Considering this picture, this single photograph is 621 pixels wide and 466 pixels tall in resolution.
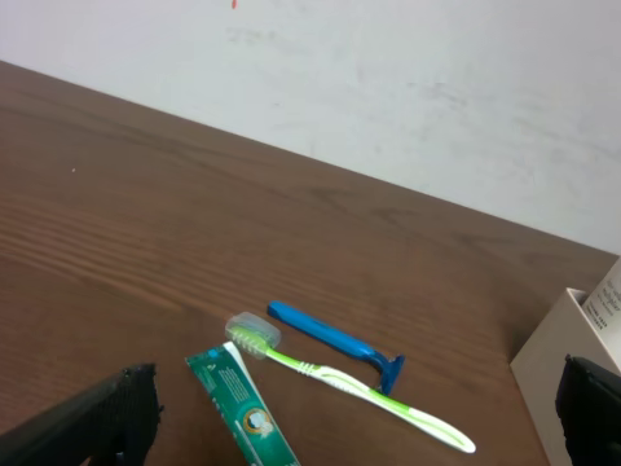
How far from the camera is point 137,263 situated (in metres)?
0.355

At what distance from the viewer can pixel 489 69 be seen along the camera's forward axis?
0.514m

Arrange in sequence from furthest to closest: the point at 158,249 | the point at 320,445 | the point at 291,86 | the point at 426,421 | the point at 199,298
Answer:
the point at 291,86, the point at 158,249, the point at 199,298, the point at 426,421, the point at 320,445

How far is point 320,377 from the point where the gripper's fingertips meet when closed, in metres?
0.209

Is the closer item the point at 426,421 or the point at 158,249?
the point at 426,421

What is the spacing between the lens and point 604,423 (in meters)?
0.064

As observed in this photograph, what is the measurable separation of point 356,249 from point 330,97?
235mm

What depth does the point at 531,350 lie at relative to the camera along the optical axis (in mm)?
331

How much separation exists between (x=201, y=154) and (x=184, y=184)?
82 millimetres

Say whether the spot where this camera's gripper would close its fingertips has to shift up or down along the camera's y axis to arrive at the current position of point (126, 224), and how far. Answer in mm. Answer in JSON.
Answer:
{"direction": "up", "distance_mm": 41}

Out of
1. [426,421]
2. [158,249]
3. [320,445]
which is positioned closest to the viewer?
[320,445]

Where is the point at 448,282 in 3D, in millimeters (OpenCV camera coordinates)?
(148, 53, 438)

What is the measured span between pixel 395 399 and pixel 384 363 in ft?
0.086

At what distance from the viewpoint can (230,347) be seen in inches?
11.53

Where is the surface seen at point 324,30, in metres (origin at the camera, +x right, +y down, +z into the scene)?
(0.018, -0.255, 0.529)

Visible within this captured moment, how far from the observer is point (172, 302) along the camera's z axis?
0.329m

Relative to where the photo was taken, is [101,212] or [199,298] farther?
[101,212]

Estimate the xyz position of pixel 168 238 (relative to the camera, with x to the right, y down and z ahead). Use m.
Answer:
(-0.126, 0.005, 0.390)

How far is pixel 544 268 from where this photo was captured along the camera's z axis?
516mm

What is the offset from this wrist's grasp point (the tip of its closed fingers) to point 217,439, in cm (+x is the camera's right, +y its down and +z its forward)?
(-6.1, 8.6, 15.4)

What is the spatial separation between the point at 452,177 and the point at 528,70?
0.556 ft

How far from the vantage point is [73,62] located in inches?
24.02

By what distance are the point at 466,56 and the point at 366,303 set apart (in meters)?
0.348

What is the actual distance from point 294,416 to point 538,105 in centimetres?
49.2

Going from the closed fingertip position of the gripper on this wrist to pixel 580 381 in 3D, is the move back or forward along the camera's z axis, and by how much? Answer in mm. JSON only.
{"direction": "back", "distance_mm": 19}

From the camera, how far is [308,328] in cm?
32.5

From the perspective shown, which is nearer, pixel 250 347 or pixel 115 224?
pixel 250 347
